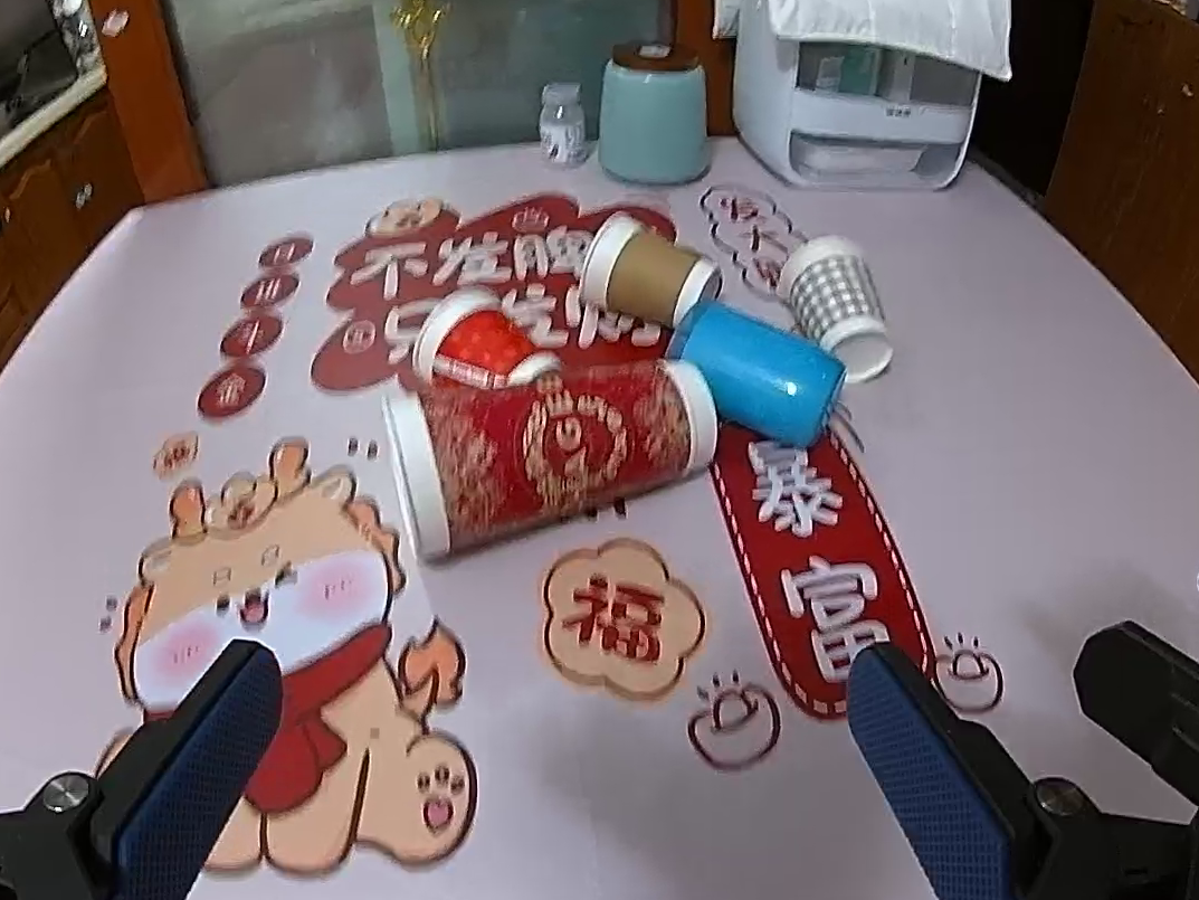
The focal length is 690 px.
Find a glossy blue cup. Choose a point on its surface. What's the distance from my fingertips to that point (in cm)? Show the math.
Where the fingertips would meet: at (556, 634), depth: about 13.1 cm
Glossy blue cup: at (758, 381), depth: about 39.6 cm
Forward = object depth - fingertip depth = 39.6 - 13.1 = 26.5 cm
Right of the fingertips: about 11.9 cm
Down from the fingertips: about -7.9 cm
Straight-line distance = sqrt(forward^2 + right^2 + down^2) = sqrt(26.5^2 + 11.9^2 + (-7.9)^2) = 30.1 cm
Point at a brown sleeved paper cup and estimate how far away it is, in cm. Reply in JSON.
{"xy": [652, 277], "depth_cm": 47.1}
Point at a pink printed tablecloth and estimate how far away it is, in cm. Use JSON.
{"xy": [1065, 390], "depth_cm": 45.1}
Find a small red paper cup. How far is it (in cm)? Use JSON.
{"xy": [478, 348], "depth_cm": 40.8}
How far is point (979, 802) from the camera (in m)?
0.067
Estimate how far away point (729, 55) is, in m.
0.699
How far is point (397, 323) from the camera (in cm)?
52.6
